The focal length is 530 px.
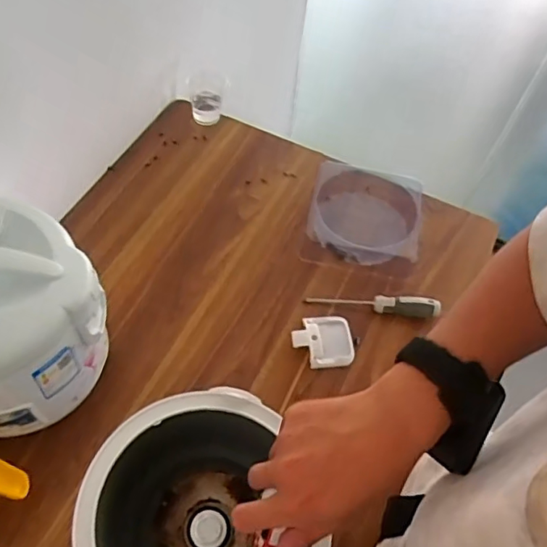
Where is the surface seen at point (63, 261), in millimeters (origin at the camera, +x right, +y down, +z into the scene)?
(-209, -12, 517)

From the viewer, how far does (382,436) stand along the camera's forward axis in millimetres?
356

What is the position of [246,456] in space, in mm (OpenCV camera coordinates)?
(-29, 196, 562)

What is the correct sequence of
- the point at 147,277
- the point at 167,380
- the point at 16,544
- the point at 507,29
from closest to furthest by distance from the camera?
the point at 16,544 → the point at 167,380 → the point at 147,277 → the point at 507,29

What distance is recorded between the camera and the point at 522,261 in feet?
1.236

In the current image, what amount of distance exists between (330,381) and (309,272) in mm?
178

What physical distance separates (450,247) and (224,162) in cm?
39.3

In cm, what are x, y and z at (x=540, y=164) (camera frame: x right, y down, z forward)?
(74.6, -30.6, 152.2)

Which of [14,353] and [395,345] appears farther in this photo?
[395,345]

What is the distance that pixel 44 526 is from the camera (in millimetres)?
578

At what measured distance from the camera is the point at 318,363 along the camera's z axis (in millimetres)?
696

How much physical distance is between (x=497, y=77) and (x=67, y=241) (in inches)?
60.99

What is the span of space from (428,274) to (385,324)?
121 mm

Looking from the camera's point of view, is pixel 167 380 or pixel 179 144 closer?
pixel 167 380

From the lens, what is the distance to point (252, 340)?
719 millimetres

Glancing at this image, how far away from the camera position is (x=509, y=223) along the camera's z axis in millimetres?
1656

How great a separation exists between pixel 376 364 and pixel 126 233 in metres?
0.422

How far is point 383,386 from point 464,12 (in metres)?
1.360

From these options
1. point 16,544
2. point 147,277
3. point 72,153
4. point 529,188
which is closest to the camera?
point 16,544

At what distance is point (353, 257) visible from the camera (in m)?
0.802

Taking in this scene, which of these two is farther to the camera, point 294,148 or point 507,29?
point 507,29

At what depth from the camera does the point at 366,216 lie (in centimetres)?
84.9

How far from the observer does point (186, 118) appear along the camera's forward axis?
0.983 meters
